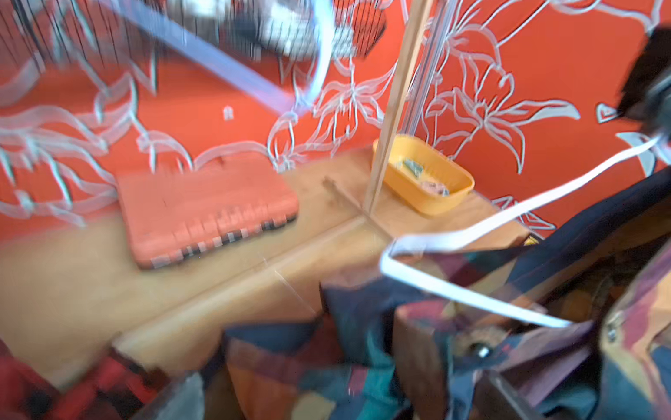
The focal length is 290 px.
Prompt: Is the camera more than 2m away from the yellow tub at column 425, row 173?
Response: no

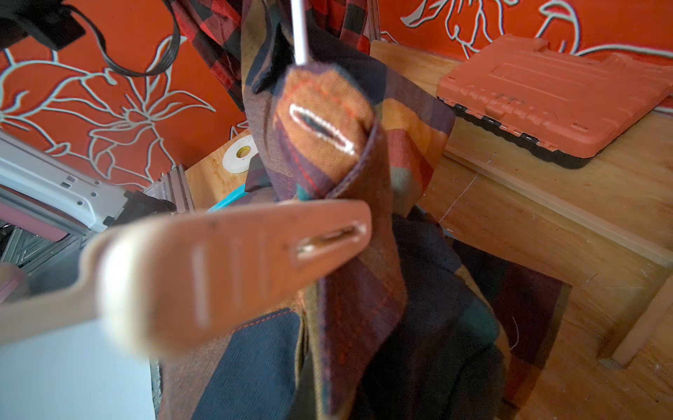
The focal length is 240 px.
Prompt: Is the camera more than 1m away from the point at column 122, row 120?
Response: no

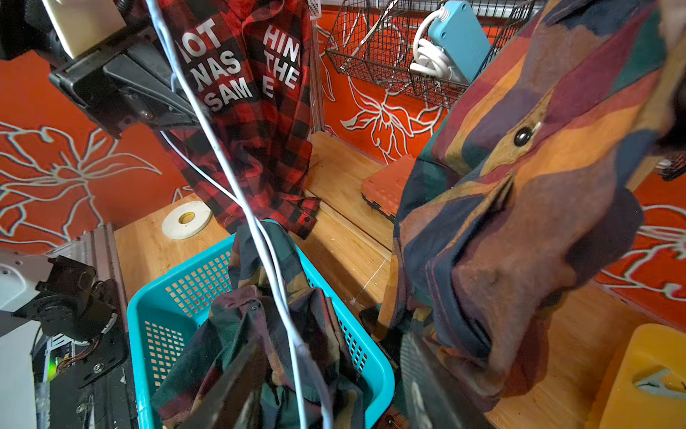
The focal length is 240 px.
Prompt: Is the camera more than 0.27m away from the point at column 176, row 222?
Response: yes

